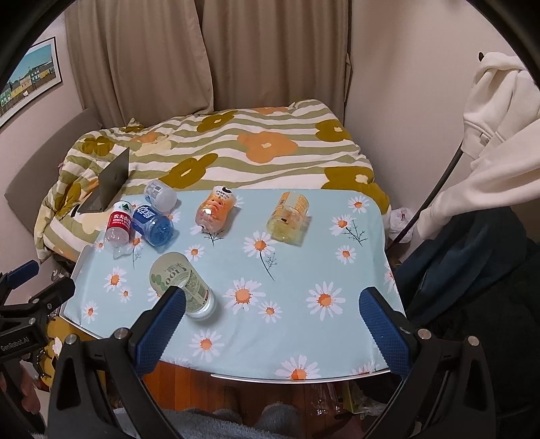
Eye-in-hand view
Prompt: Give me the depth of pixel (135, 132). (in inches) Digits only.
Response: 49.5

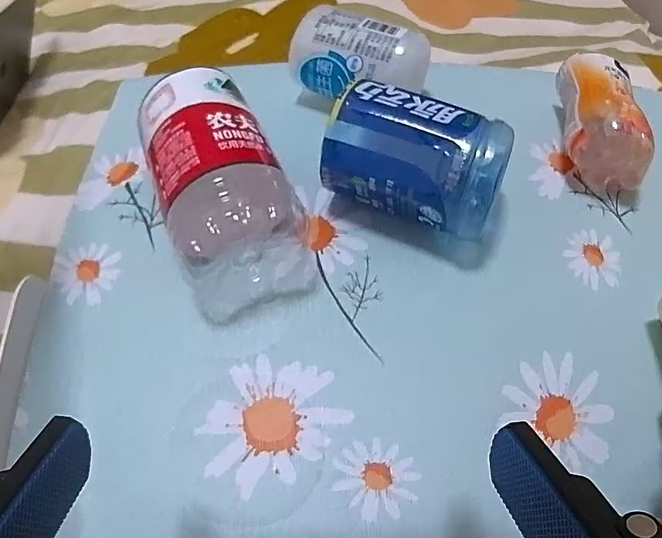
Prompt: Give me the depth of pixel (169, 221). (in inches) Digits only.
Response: 7.9

